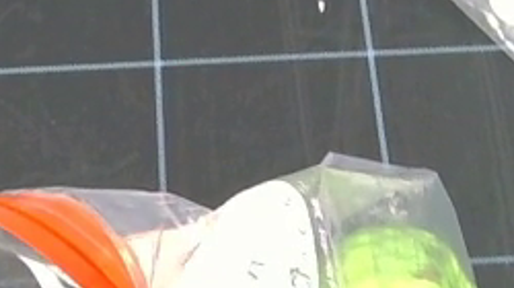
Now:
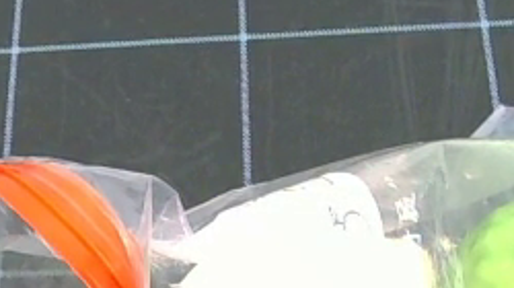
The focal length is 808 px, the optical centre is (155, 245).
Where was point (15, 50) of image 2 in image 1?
out of view
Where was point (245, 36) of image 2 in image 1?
[159, 62]
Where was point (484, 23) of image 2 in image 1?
[370, 53]
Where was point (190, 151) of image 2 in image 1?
[110, 169]
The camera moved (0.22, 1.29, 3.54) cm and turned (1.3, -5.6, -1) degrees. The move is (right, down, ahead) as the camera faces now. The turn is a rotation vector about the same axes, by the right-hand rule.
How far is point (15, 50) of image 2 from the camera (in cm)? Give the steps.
In image 1: out of view, so can't triangulate
Estimated depth ≈ 36.9 cm
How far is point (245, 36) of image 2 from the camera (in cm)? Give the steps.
In image 1: (159, 62)
Lens distortion: small
With the camera's turn undone = (159, 62) rotated by (-1.3, 5.6, 1) degrees = (241, 81)
Shift in y = 81 − 36 = 45 px
Pixels from centre = 81 − 245 = -164 px
Depth = (focal length × move down − pixels from centre × move ahead) / shift = (808 × 1.29 − (-164) × 3.54) / 45 = (1042.32 − (-580.56)) / 45 = 1622.88 / 45 = 36.1 cm
